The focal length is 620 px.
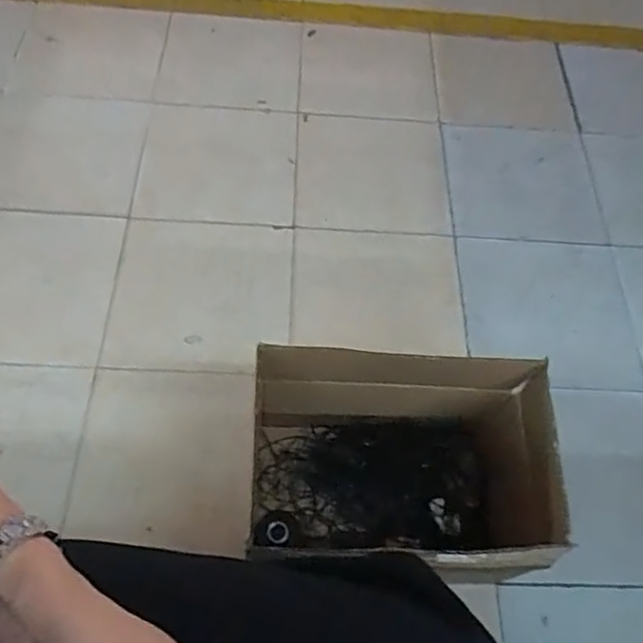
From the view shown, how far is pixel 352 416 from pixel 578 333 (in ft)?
1.886

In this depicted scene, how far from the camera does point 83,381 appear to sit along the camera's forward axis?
1.275 metres

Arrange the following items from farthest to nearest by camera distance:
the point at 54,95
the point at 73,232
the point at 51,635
1. the point at 54,95
2. the point at 73,232
3. the point at 51,635

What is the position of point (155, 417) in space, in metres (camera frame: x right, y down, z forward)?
(-0.340, 0.196, 1.256)

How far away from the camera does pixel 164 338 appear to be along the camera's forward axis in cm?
146.2

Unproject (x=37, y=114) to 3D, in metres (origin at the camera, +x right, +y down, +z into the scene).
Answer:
(-0.755, -0.551, 1.636)

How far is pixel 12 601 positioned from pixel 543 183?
1.619 metres

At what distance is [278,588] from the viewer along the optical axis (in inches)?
16.36

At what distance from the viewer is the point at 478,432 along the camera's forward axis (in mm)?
1140

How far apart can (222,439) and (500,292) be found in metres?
0.754

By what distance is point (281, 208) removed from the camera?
1.596m

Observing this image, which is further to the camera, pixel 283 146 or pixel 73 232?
pixel 283 146

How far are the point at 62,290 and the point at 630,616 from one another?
1.389 metres

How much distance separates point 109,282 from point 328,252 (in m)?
0.537

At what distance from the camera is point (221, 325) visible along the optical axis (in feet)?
4.936

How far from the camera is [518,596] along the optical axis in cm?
112.0

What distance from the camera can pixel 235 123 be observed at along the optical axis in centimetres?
173.5

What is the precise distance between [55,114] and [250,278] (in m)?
0.706

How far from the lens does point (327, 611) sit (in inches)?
15.75

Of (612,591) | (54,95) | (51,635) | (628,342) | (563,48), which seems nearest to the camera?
(51,635)

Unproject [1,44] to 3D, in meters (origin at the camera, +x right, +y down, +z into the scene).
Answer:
(-0.913, -0.792, 1.757)

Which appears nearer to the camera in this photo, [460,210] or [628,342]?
[628,342]
